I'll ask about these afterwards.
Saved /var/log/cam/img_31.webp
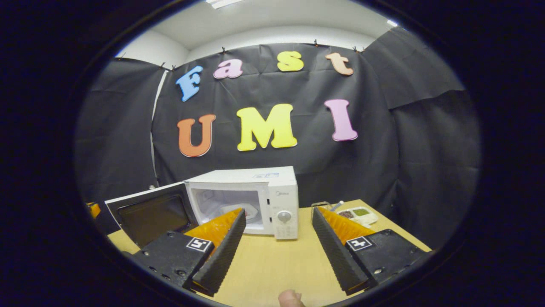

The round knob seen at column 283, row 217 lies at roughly 379 millimeters from the camera.
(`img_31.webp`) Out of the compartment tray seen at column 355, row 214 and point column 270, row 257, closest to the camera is point column 270, row 257.
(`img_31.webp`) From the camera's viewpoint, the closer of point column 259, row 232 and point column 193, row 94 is point column 259, row 232.
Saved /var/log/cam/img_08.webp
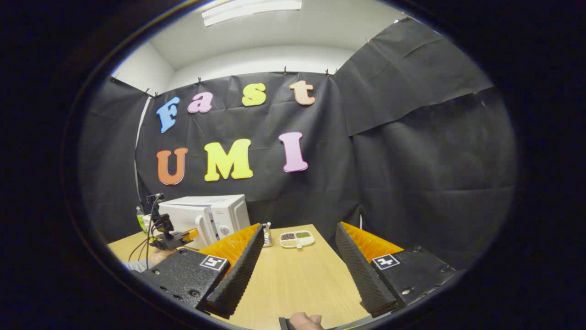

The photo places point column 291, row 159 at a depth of 997 millimeters.
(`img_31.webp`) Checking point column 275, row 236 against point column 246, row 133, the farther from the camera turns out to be point column 246, row 133.
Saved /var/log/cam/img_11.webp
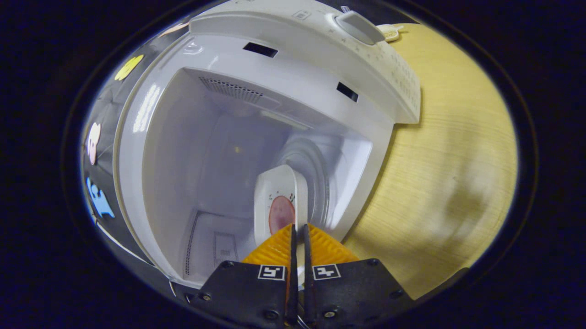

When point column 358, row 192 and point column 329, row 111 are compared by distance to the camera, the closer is point column 329, row 111.
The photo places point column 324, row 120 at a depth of 122 millimeters.
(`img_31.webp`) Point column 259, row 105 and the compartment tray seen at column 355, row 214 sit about 861 millimeters from each other.
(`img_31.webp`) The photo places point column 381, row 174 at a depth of 742 millimeters.
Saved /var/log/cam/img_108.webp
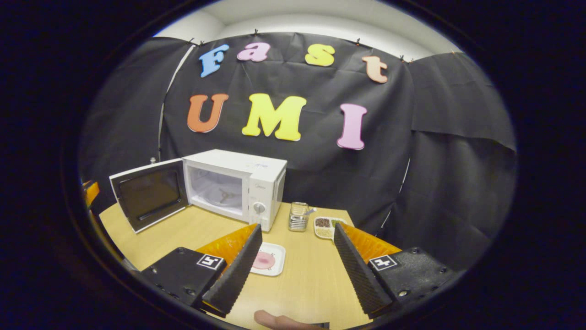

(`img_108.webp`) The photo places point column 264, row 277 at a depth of 301 millimeters.
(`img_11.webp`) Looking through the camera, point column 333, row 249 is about 90 millimeters away.
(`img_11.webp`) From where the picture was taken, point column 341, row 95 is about 104 millimeters away.
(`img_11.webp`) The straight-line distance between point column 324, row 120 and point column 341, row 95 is 30 millimeters.
